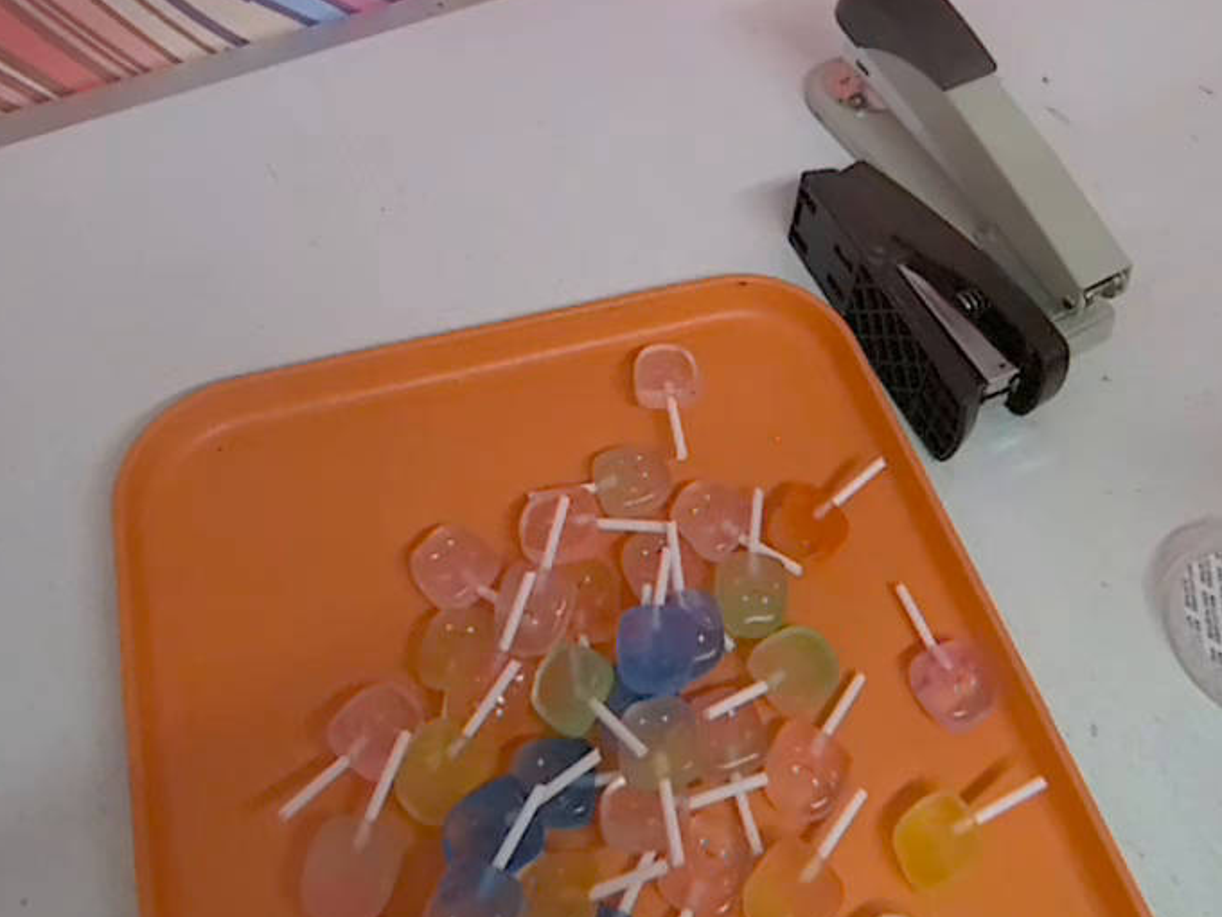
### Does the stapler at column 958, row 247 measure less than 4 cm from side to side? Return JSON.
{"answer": false}

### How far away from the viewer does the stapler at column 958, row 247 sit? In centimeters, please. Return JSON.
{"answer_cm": 40.2}

